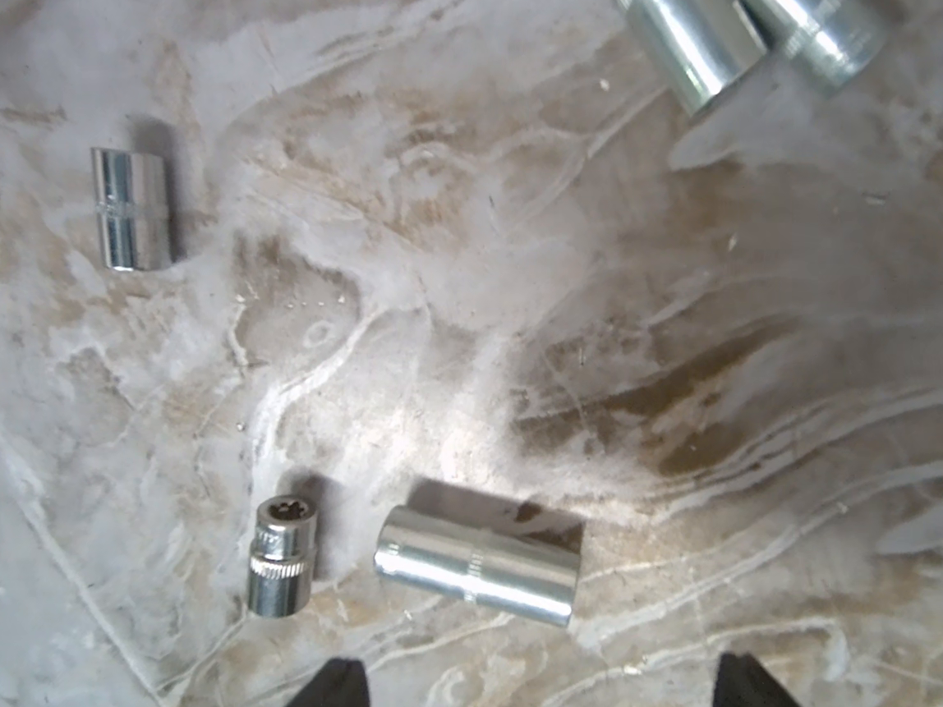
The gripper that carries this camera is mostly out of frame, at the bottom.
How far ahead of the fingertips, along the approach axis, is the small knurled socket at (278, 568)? 3.9 cm
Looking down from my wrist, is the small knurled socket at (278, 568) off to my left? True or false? true
